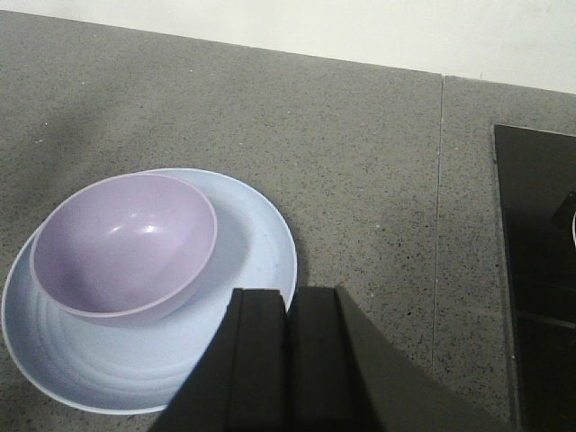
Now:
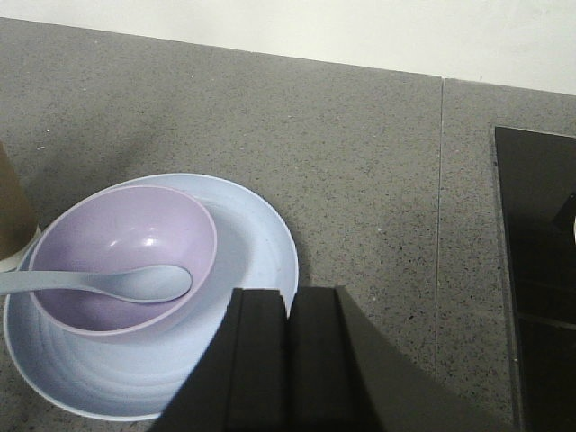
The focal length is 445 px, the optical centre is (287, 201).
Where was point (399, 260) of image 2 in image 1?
[397, 257]
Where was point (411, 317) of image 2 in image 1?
[409, 313]
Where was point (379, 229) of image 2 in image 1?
[377, 226]
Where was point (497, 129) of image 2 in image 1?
[496, 126]
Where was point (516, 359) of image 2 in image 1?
[513, 356]
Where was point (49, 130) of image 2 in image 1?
[47, 124]
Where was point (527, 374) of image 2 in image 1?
[524, 371]
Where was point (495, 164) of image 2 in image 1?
[494, 162]
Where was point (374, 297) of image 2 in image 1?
[372, 293]
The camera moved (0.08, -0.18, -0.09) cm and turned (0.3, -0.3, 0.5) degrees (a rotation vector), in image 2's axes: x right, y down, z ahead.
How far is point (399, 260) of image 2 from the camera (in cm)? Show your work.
In image 1: (397, 257)
Lens distortion: small
Without the rotation = (397, 257) rotated by (-0.3, 0.3, -0.5) degrees = (400, 258)
Parallax in y = 258 - 260 = -2 px, too small to triangulate
Depth ≈ 40.2 cm
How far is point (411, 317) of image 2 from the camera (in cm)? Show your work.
In image 1: (409, 313)
Lens distortion: small
Without the rotation = (409, 313) rotated by (-0.3, 0.3, -0.5) degrees = (413, 315)
Parallax in x = 413 - 411 = 2 px, too small to triangulate
Depth ≈ 36.3 cm
